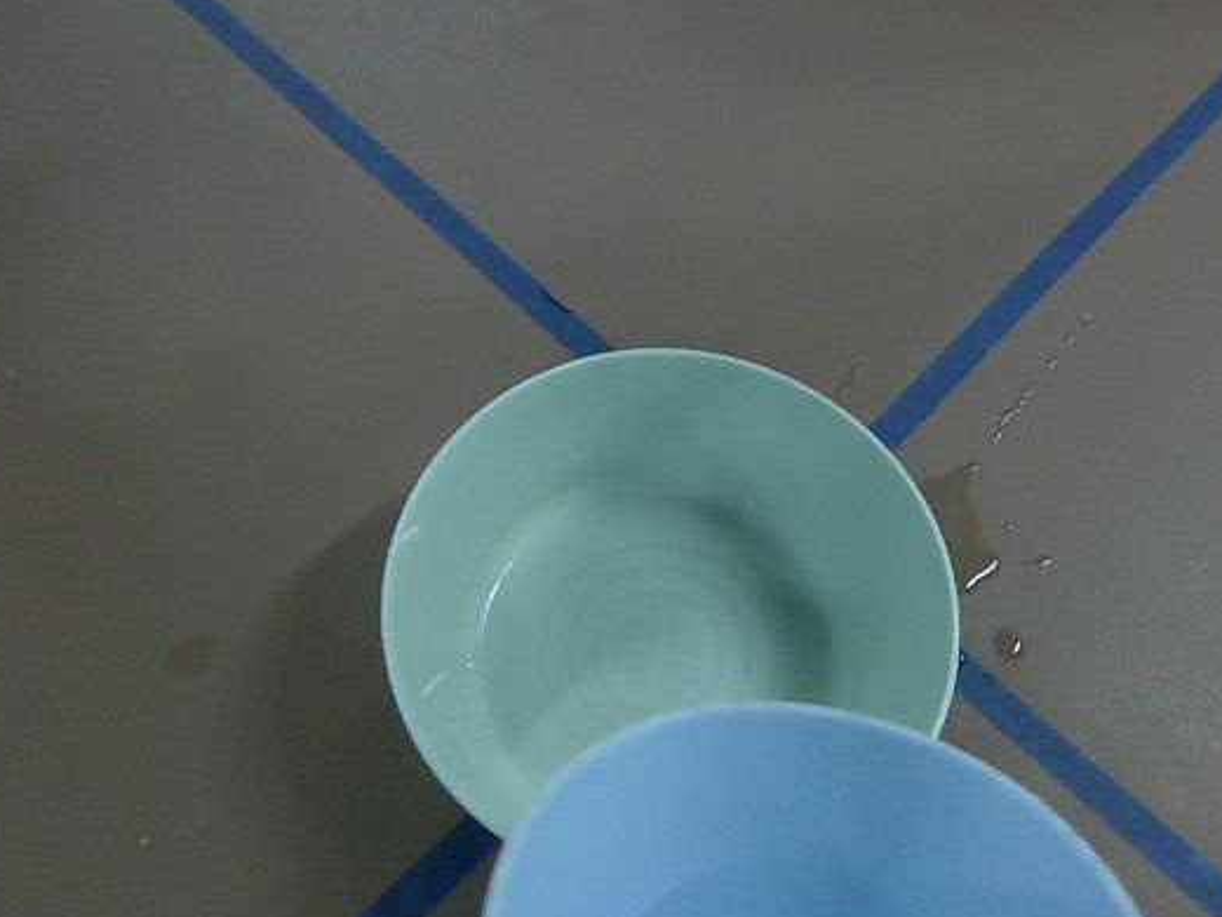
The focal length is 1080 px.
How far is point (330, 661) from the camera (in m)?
0.259
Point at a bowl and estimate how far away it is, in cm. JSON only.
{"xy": [659, 530], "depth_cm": 27.8}
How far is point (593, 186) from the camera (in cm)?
33.2
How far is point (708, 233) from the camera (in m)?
0.328
